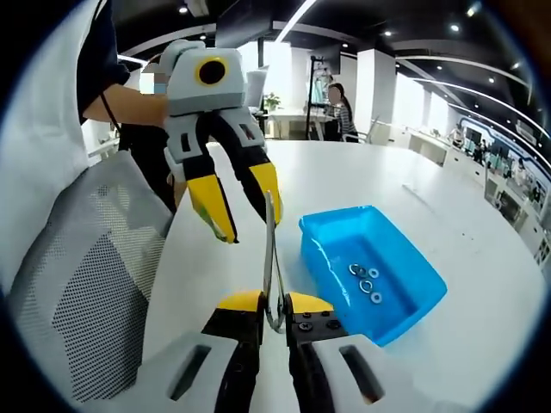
What's the camera's distance to the point at (x=393, y=264)? Use a full sentence.
Answer: Seen from the camera, the point at (x=393, y=264) lies at a depth of 19.8 centimeters.
Is the point at (x=424, y=141) further back in the scene than the point at (x=396, y=192)?
Answer: yes
Distance of the point at (x=351, y=324) relative to the point at (x=424, y=141)? Use a full sentence.
Answer: The real-world distance between the point at (x=424, y=141) and the point at (x=351, y=324) is approximately 353.8 centimeters.
Say whether the point at (x=297, y=292) is located less than 8.4 centimeters from the camera that shot this.
Answer: no
How far away does the point at (x=417, y=194) sit from the point where this was shot? Use a full sentence.
Answer: The distance from the camera to the point at (x=417, y=194) is 38.7 centimeters.
Need the closer of the point at (x=387, y=136) and the point at (x=351, y=324) to the camera. Use a full sentence.
Answer: Of the point at (x=387, y=136) and the point at (x=351, y=324), the shallower in depth is the point at (x=351, y=324).
